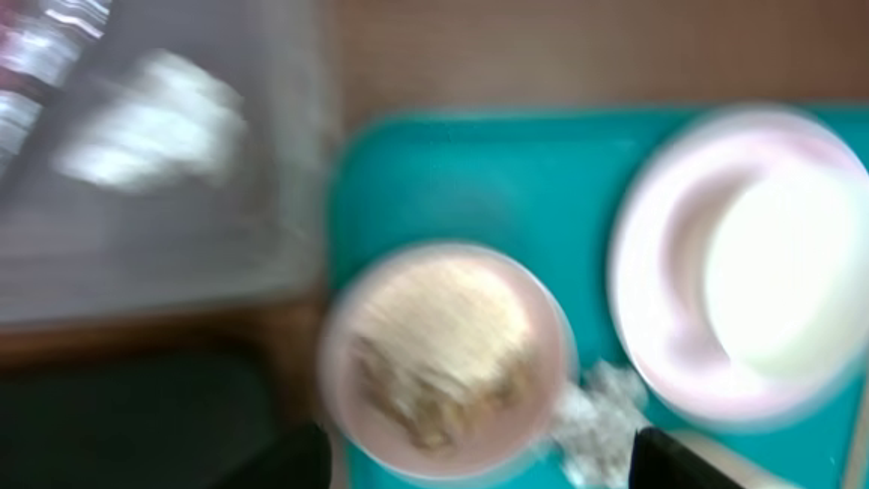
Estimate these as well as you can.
Is the bowl at <505, 435> more than 400 mm distant from the gripper fingertips along a straight line? Reply YES or NO.
=> NO
Direction in the image for moving the teal tray at <505, 181> to the bowl at <505, 435>? Answer up or down.
=> down
Is the teal tray at <505, 181> to the right of the tool center point of the end effector? Reply YES or NO.
=> YES
